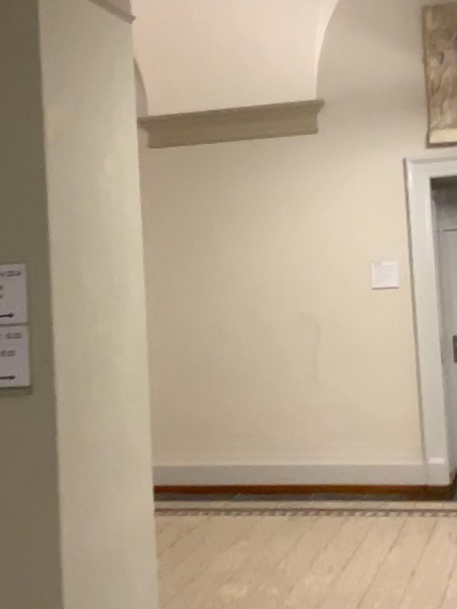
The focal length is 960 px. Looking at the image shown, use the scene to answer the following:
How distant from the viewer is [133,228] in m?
3.99

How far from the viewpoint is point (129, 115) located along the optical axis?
13.4 feet

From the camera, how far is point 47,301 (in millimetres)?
3344

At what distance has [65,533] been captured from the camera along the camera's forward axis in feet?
11.2

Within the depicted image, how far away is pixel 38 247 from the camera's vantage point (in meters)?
3.32

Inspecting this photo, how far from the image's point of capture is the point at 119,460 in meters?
3.82
